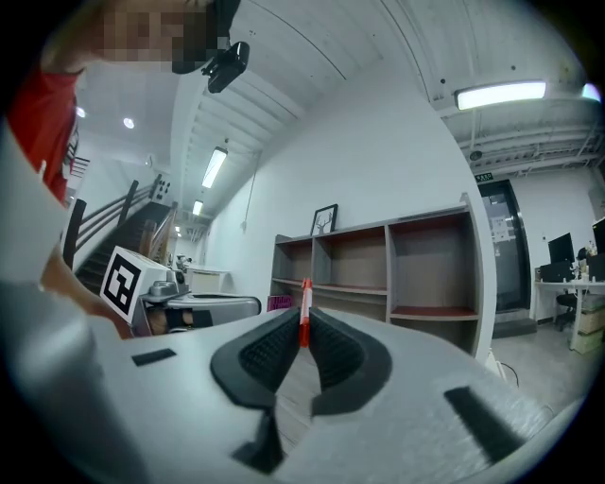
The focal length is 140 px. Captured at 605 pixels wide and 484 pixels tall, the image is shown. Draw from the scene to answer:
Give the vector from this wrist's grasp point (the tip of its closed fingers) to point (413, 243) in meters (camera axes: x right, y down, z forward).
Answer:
(0.406, -0.031, 0.331)

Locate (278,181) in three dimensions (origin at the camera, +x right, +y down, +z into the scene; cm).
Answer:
(-23.7, -54.3, 130.7)

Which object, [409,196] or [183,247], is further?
[183,247]

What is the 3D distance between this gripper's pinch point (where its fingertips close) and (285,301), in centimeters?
74.7

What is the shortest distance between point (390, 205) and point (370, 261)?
249mm

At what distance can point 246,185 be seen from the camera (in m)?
2.051

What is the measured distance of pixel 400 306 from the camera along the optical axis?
1.352ft

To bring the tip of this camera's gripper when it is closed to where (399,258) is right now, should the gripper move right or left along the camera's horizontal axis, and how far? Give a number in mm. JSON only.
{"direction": "right", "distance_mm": 363}

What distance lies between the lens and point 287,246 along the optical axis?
857mm

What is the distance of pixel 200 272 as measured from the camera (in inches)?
46.90

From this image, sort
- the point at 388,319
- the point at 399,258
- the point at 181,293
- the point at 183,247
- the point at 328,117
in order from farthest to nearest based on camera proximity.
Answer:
the point at 183,247 > the point at 328,117 > the point at 399,258 > the point at 388,319 > the point at 181,293

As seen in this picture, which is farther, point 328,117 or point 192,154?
point 192,154

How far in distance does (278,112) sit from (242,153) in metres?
0.976

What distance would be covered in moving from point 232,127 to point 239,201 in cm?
110.9

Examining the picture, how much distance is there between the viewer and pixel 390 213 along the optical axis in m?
0.525

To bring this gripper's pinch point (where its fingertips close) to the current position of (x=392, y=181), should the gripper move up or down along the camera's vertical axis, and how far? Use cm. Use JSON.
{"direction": "up", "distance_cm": 29.5}

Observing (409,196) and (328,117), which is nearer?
(409,196)

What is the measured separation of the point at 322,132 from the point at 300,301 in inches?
48.18

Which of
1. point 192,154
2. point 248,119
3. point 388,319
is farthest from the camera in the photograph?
point 192,154

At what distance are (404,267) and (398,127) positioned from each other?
0.687m

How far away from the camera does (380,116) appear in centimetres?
61.7

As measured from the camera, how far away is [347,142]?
0.771m

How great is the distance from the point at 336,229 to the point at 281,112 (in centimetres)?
169.5

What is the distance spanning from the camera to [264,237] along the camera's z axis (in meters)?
1.269

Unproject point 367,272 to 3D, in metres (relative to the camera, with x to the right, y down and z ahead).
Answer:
(0.264, 0.146, 0.546)

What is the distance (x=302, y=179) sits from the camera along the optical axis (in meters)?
1.027

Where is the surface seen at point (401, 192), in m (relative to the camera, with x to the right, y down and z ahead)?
(0.406, -0.185, 0.505)
